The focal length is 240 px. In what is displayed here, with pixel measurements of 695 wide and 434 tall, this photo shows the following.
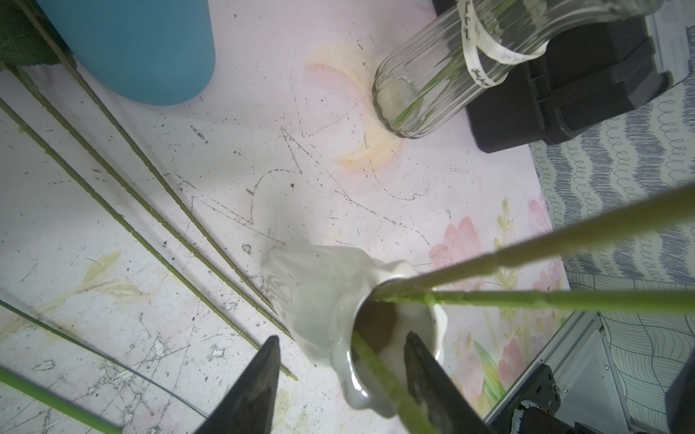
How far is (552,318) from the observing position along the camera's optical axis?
44.1cm

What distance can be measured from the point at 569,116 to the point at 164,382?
1.582 feet

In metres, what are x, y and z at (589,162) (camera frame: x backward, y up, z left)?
(-0.445, 0.083, -0.453)

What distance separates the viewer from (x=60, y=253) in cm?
18.3

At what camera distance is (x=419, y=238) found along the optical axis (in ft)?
1.078

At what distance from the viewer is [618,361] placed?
507 millimetres

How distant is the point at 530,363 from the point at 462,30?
18.82 inches

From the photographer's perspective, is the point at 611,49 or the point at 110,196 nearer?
the point at 110,196

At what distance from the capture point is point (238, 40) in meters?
0.251

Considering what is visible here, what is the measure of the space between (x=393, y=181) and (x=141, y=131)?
0.870ft

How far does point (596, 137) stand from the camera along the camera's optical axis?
1.403 ft

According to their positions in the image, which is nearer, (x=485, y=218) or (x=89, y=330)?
(x=89, y=330)

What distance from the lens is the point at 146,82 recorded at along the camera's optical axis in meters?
0.181

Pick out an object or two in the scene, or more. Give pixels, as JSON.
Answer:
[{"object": "vase", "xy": [312, 293]}, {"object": "stem", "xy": [375, 370]}]

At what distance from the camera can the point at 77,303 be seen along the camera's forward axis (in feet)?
0.604

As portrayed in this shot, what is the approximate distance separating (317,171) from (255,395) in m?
0.225

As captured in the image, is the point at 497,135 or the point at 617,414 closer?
the point at 497,135

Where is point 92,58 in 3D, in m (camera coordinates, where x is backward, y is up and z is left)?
(-0.162, 0.095, 0.167)
